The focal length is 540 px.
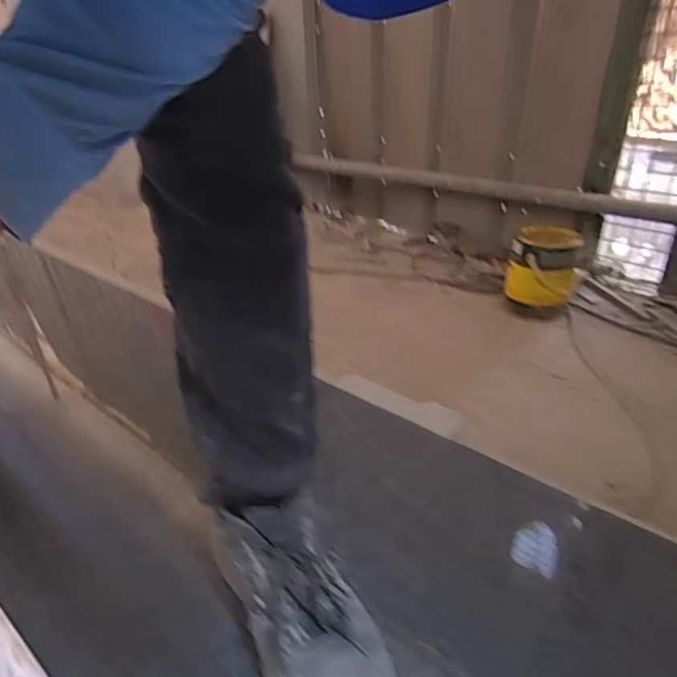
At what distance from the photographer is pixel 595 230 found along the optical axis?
1.715m

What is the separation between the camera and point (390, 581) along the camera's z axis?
579 millimetres

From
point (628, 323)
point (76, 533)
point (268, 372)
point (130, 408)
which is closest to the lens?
point (268, 372)

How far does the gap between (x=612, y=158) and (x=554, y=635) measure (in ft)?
4.802

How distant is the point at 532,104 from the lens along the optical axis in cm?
167.7

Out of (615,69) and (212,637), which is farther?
(615,69)

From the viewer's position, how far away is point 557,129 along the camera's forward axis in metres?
1.678

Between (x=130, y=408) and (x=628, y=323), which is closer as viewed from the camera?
(x=130, y=408)

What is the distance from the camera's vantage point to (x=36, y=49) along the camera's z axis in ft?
0.778

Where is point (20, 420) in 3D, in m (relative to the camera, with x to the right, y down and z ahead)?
(-0.526, 0.138, 0.844)

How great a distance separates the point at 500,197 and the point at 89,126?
1768 mm

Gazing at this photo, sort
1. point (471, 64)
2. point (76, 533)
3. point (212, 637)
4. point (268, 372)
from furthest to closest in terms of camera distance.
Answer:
point (471, 64), point (76, 533), point (212, 637), point (268, 372)

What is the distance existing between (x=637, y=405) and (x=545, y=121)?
925 mm

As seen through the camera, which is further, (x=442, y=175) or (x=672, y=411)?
(x=442, y=175)

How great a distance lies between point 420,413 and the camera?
2.865 ft

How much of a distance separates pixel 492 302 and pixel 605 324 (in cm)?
30.4

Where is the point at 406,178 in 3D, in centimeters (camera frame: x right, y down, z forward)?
(24.9, -59.3, 213.4)

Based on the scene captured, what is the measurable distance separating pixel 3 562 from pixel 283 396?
0.447 meters

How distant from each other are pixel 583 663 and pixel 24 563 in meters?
0.638

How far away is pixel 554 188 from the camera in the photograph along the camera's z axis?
1.740 metres

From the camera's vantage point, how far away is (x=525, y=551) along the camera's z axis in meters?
0.617

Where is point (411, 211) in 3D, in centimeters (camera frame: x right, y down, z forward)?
(26.9, -47.0, 212.8)

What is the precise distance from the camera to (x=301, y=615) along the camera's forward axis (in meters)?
0.462
